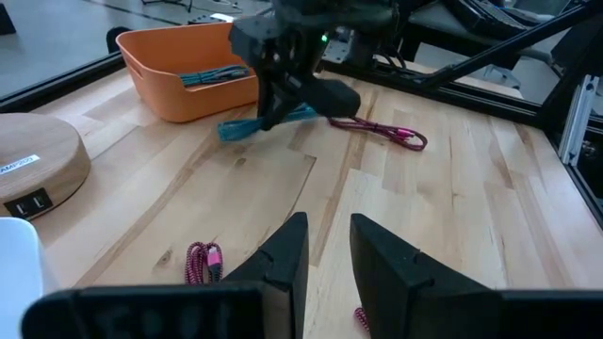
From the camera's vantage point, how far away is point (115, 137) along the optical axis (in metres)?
0.368

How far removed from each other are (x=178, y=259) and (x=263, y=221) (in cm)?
8.5

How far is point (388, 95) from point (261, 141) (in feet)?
0.953

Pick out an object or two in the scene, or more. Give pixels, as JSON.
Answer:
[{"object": "coiled teal braided USB cable", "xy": [259, 122]}]

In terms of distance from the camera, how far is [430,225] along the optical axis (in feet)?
1.104

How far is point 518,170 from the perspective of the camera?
17.50 inches

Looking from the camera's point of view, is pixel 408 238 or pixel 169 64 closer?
pixel 408 238

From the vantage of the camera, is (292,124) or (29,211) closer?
(29,211)

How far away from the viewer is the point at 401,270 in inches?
2.57

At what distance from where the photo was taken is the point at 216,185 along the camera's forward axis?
0.335 metres

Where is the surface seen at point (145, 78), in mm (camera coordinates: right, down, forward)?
(-191, -113, 365)

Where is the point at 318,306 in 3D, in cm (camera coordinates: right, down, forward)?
(1.2, 11.0, 25.0)

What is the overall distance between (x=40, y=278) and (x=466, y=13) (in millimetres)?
1008

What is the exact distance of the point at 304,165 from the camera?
1.254 feet

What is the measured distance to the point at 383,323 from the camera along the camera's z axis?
0.243ft

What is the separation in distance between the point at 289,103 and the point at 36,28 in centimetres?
340.4

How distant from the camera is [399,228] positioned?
32.6 centimetres

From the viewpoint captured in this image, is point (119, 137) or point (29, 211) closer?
point (29, 211)
